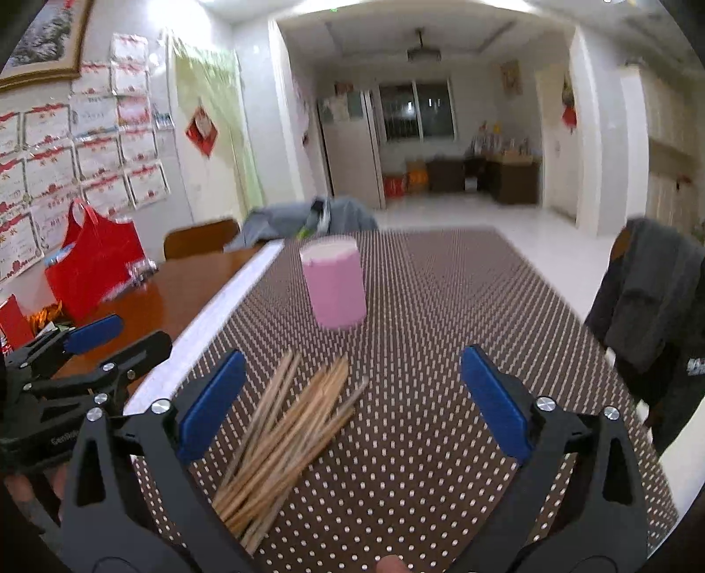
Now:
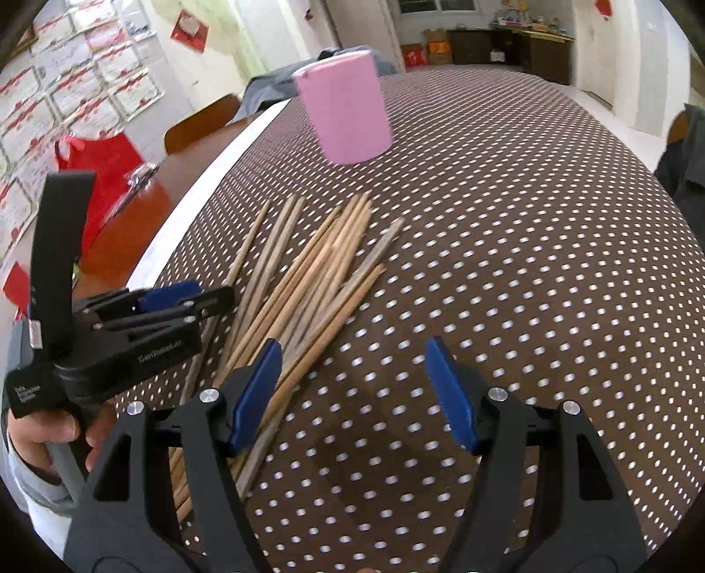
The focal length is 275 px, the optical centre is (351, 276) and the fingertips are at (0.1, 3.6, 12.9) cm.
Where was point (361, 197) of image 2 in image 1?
[342, 357]
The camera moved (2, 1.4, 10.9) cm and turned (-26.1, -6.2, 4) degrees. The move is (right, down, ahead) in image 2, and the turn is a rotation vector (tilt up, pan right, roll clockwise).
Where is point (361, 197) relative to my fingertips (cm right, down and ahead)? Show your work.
Match in image 1: (342, 357)
Lens distortion: too large to triangulate
Depth: about 23.7 cm
Right of the camera: about 0.9 cm
Down from the camera: about -7.0 cm
From the fingertips = (right, down, depth) - fingertips = (0.9, -7.0, 23.7) - (0.1, 3.6, 12.9) = (0.8, -10.6, 10.8) cm
Between the fingers? no
